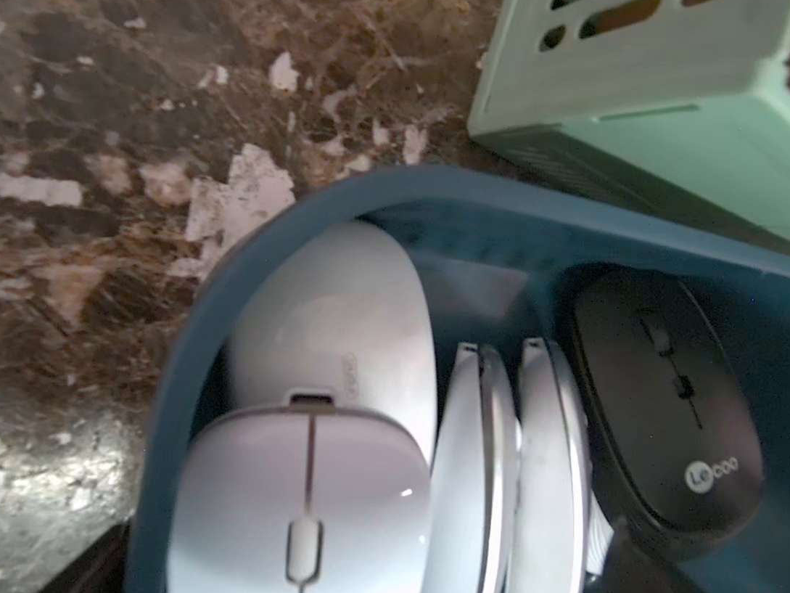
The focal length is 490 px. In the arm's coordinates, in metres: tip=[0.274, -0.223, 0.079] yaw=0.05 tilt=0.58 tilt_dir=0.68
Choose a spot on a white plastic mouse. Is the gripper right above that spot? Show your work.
White plastic mouse: pixel (302, 506)
Spot straight below the gripper: (363, 537)
Error right in the image ≈ -0.012 m
Error up in the image ≈ 0.008 m
Image right, in the arm's axes = (cos(yaw), sin(yaw)) = (cos(0.05), sin(0.05)) = (0.999, 0.050)
Image up, in the arm's axes = (-sin(yaw), cos(yaw)) = (-0.050, 0.999)
Move = error right × image right + error up × image up = -0.012 × (0.999, 0.050) + 0.008 × (-0.050, 0.999) = (-0.012, 0.007) m
Target = tip + move = (0.274, -0.223) + (-0.012, 0.007) = (0.262, -0.216) m
Length of the move = √((-0.012)² + 0.007²) = 0.014 m
Lined up (within 0.02 m)? 0.014 < 0.02, so yes
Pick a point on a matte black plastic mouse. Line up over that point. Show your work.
Matte black plastic mouse: pixel (675, 440)
Spot straight below the gripper: (363, 537)
Error right in the image ≈ 0.114 m
Error up in the image ≈ -0.009 m, after correcting for the viewing angle (in raw pixels, the point is above the landing spot)
Image right, in the arm's axes = (cos(yaw), sin(yaw)) = (cos(0.05), sin(0.05)) = (0.999, 0.050)
Image up, in the arm's axes = (-sin(yaw), cos(yaw)) = (-0.050, 0.999)
Move = error right × image right + error up × image up = 0.114 × (0.999, 0.050) + (-0.009) × (-0.050, 0.999) = (0.114, -0.003) m
Target = tip + move = (0.274, -0.223) + (0.114, -0.003) = (0.388, -0.226) m
Length of the move = √(0.114² + (-0.003)²) = 0.114 m
Lined up before the move (within 0.02 m)? 0.114 ≥ 0.02, so no
